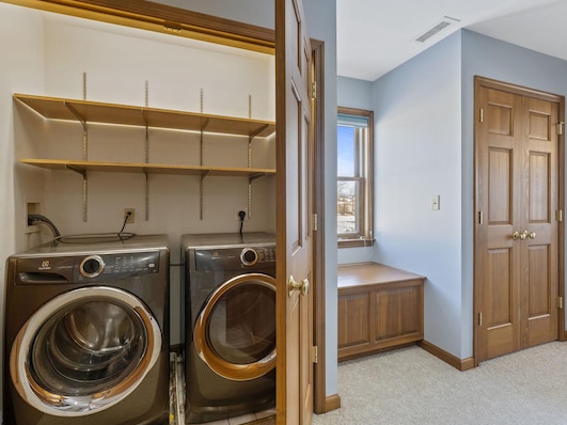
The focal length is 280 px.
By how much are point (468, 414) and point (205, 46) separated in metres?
3.09

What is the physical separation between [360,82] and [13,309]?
332 centimetres

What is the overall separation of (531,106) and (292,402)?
303 cm

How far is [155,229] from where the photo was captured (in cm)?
214

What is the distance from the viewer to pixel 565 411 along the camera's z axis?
179 centimetres

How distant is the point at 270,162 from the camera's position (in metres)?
2.45

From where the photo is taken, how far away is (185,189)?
222 cm

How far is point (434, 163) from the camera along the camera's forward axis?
245cm

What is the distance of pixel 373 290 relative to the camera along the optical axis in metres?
2.37

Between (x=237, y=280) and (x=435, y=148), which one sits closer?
(x=237, y=280)

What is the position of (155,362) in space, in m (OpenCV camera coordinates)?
(-0.67, 0.77, 1.44)

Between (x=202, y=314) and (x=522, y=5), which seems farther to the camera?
(x=522, y=5)

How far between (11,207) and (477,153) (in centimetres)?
305

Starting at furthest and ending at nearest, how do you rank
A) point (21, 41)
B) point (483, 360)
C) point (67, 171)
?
point (483, 360) > point (67, 171) > point (21, 41)

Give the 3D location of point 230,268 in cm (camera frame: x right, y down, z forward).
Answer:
(-30, 31, 158)

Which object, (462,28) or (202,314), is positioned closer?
(202,314)

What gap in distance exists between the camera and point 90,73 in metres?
1.95

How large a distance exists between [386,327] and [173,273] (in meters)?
1.79

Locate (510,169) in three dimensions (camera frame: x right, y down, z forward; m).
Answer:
(1.87, -0.36, 2.43)

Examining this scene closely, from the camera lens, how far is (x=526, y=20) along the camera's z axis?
2.12 meters

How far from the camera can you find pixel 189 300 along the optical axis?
1525 mm

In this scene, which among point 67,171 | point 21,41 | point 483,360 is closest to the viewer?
point 21,41

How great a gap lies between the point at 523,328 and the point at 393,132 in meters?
2.04
